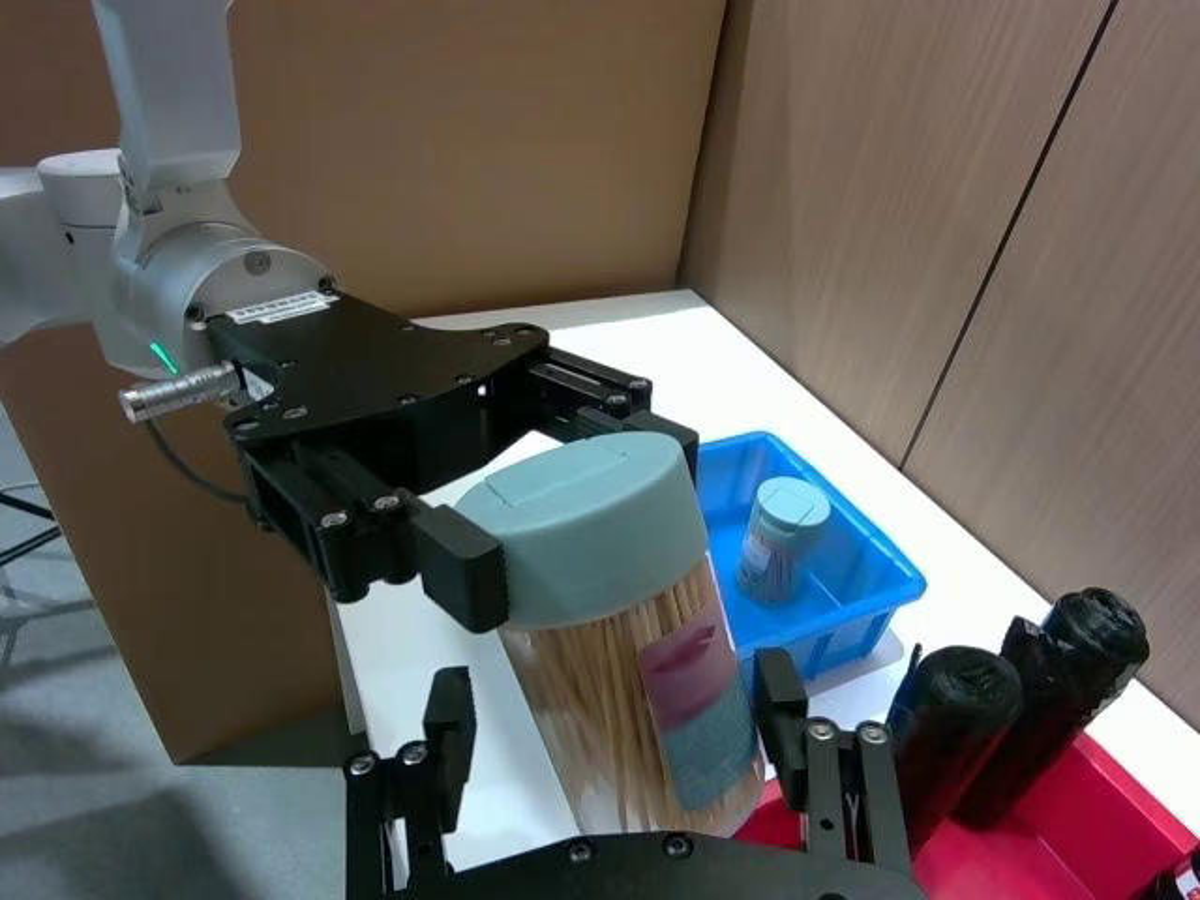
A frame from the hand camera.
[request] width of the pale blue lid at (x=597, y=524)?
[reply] It measures about 3.7 centimetres.
